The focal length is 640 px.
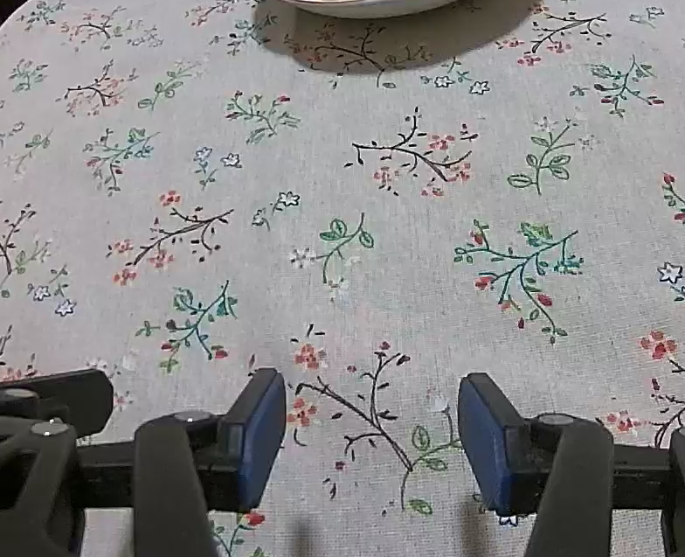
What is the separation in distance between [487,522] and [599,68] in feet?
0.699

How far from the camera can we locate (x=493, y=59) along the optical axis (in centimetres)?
30.2

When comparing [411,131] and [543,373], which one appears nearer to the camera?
[543,373]

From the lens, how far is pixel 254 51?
35.9cm

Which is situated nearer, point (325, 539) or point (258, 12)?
point (325, 539)

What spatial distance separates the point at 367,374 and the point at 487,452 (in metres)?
0.114

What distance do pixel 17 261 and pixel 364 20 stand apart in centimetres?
23.0

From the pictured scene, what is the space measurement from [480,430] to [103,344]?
0.621ft

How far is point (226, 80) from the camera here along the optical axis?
349 mm

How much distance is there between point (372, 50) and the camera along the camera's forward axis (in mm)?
331

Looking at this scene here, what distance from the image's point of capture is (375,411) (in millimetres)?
211

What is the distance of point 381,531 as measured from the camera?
191mm

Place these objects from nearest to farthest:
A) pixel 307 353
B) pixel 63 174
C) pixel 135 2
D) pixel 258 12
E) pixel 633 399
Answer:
pixel 633 399 < pixel 307 353 < pixel 63 174 < pixel 258 12 < pixel 135 2

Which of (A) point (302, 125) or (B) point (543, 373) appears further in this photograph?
(A) point (302, 125)

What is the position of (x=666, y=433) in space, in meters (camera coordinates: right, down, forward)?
(0.100, 0.050, 0.182)

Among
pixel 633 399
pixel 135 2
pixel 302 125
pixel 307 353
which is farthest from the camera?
pixel 135 2

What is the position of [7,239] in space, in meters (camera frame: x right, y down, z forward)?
(-0.179, -0.019, 0.314)

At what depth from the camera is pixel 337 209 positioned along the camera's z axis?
0.889ft

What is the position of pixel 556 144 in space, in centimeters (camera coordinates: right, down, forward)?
(9.0, -5.6, 26.0)

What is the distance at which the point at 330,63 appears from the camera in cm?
33.3

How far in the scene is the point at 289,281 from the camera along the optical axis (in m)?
0.252

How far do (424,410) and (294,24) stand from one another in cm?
25.3
